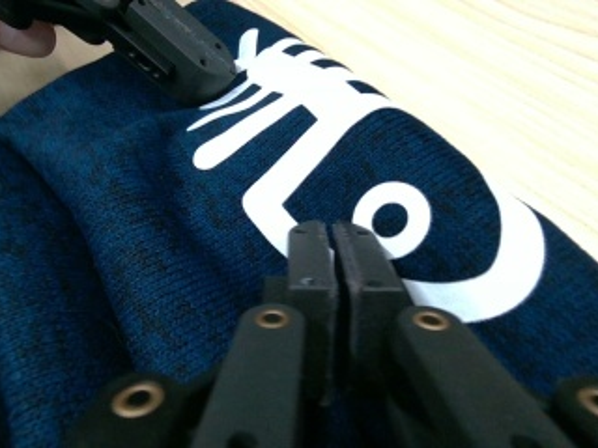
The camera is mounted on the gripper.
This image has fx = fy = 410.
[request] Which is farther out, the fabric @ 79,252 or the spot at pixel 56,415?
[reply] The fabric @ 79,252.
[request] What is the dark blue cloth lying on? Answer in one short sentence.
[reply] The dark blue cloth is lying on a light wood-look surface.
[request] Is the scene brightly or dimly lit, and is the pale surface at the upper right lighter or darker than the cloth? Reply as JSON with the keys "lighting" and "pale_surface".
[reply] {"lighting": "bright", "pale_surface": "lighter"}
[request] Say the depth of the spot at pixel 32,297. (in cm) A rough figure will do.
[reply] 9 centimeters.
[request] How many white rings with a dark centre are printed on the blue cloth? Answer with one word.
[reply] One
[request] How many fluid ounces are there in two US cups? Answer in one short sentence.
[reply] Two US cups equal 16 US fluid ounces.
